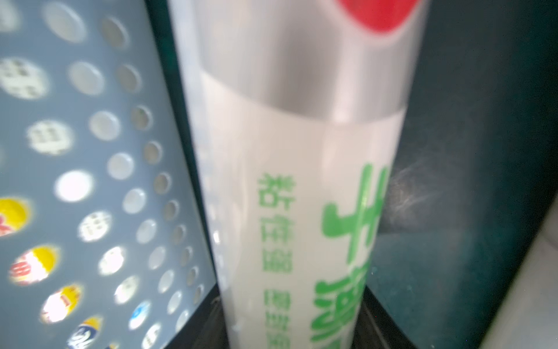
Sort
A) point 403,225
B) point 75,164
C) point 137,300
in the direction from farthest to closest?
point 403,225
point 137,300
point 75,164

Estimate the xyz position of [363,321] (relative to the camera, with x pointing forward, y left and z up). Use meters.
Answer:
(0.072, -0.030, -0.051)

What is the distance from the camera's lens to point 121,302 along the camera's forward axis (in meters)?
0.07

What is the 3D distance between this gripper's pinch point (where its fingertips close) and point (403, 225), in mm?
68

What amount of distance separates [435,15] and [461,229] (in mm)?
94

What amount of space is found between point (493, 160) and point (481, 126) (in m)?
0.02

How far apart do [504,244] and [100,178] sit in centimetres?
17.9

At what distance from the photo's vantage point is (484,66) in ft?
0.25

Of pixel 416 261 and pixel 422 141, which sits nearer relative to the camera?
pixel 422 141

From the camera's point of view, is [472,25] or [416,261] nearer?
[472,25]

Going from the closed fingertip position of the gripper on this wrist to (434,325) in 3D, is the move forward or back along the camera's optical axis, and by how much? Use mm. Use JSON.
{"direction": "forward", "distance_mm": 32}

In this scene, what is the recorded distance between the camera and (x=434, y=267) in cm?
11.2

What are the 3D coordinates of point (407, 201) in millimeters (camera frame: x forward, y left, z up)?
(102, -66, -14)

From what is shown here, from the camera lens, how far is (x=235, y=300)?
5.7 cm

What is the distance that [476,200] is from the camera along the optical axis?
94 millimetres

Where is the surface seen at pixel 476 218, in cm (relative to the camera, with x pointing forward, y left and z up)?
(9.7, -9.7, -2.2)

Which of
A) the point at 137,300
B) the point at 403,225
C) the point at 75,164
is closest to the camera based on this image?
the point at 75,164

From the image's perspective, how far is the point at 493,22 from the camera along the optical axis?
0.07 metres

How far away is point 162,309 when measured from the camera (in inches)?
3.57

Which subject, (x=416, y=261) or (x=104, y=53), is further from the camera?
(x=416, y=261)

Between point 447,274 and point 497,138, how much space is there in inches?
2.89

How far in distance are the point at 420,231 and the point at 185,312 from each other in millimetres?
132

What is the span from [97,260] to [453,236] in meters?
0.16

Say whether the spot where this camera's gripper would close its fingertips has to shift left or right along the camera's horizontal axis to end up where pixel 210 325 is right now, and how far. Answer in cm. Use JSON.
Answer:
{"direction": "left", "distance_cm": 2.8}

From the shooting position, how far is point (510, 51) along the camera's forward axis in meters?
0.07

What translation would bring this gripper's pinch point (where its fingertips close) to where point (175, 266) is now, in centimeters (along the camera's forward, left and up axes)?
(0.3, 5.8, 0.7)

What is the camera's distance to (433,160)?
0.09 metres
